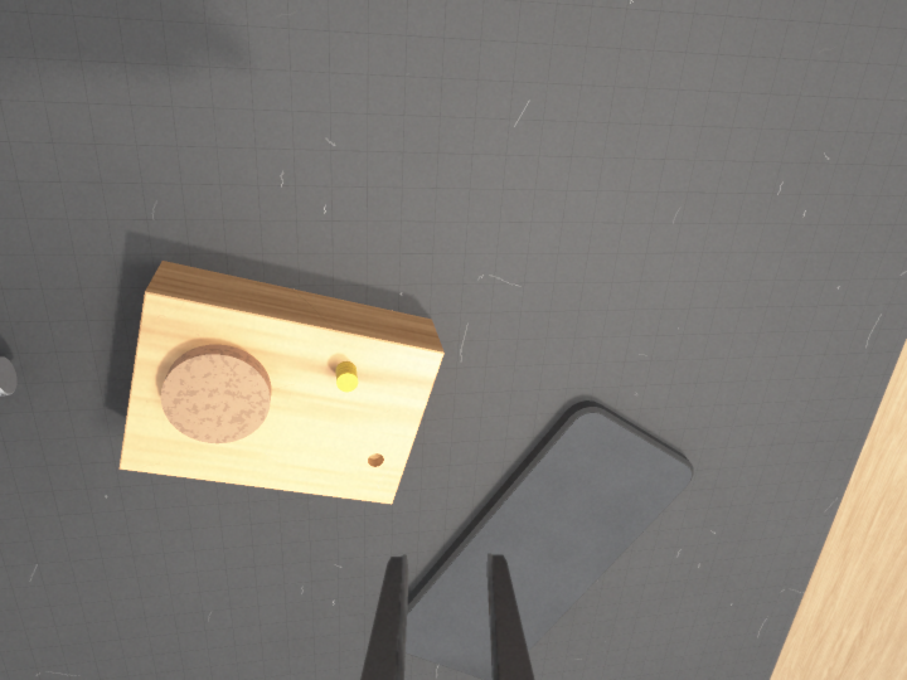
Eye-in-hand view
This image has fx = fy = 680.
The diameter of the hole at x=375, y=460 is 6 mm.
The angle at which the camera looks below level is 61°.
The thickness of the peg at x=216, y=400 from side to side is 34 mm.
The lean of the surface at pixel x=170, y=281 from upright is 0°.
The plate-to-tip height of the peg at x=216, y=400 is 7 mm.
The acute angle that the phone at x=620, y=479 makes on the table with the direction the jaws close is 52°.
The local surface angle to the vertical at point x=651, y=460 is 90°.
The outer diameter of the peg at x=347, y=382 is 7 mm.
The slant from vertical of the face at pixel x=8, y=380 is 0°.
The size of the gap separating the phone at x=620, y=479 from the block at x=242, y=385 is 54 mm.
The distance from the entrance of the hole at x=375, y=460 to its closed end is 5 mm.
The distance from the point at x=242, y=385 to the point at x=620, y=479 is 176 mm.
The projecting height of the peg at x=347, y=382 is 9 mm.
